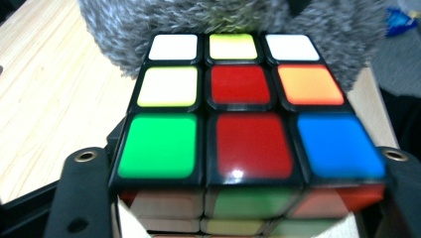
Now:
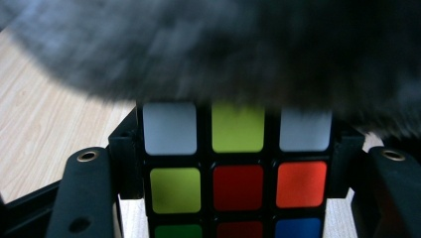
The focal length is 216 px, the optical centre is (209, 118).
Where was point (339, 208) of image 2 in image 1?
hidden
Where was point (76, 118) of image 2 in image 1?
[96, 96]
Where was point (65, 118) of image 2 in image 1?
[84, 95]
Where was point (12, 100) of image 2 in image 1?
[31, 74]
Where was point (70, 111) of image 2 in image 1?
[89, 89]
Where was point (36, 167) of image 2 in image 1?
[54, 139]
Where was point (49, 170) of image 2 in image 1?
[67, 143]
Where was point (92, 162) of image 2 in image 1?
on the gripper
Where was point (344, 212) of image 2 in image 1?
hidden
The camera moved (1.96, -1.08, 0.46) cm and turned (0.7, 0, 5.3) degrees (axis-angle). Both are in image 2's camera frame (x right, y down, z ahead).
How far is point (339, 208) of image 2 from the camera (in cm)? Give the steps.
In image 1: hidden, so can't triangulate
Depth by eye: about 14.6 cm
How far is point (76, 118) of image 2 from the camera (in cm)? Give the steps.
In image 1: (96, 96)
Lens distortion: small
With the camera's turn undone = (96, 96) rotated by (-0.7, 0, -5.3) degrees = (95, 109)
Disparity in x = 95 - 76 = 19 px
Pixels from centre = 95 - 209 = -114 px
Depth = (focal length * move right - pixels from centre * move ahead) / disparity = (216 * 1.96 - (-114) * 0.46) / 19 = (423.36 - (-52.44)) / 19 = 475.8 / 19 = 25.0 cm
